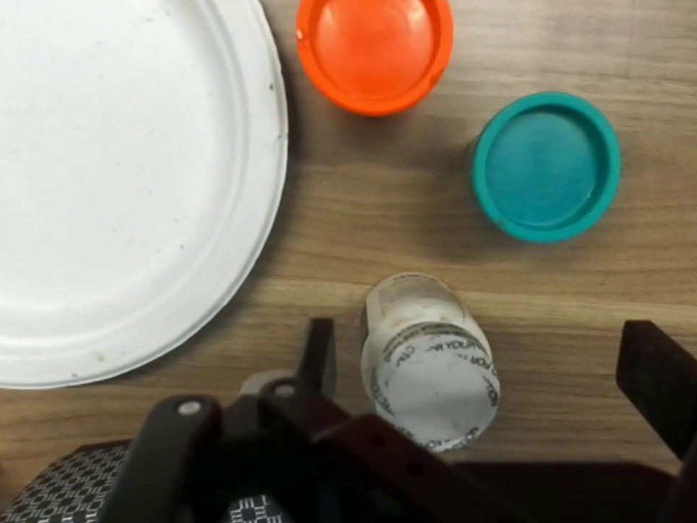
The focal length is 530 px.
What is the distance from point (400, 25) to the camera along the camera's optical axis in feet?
0.568

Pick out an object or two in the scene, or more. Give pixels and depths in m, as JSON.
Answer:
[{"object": "white bottle", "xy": [435, 385], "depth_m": 0.162}]

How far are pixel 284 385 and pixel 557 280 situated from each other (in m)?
0.167

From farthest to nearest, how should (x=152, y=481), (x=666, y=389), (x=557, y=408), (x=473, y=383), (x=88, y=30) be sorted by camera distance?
1. (x=557, y=408)
2. (x=88, y=30)
3. (x=473, y=383)
4. (x=666, y=389)
5. (x=152, y=481)

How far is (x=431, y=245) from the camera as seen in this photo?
0.783 ft

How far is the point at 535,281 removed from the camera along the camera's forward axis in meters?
0.241

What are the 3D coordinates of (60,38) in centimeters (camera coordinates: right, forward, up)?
(-11.7, 22.5, 9.1)

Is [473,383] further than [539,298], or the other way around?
[539,298]

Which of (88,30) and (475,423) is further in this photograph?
(88,30)

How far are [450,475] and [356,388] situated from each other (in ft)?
0.564

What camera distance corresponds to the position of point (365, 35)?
174 millimetres

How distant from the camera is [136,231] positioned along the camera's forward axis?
0.781 feet

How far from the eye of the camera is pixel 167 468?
0.303 feet

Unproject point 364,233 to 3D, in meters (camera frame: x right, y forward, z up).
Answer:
(0.007, 0.239, 0.013)

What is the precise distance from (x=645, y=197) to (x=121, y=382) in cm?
25.4

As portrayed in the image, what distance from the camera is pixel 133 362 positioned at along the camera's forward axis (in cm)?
23.0

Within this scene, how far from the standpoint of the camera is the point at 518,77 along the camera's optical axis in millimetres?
225

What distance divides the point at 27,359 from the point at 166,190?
0.091m
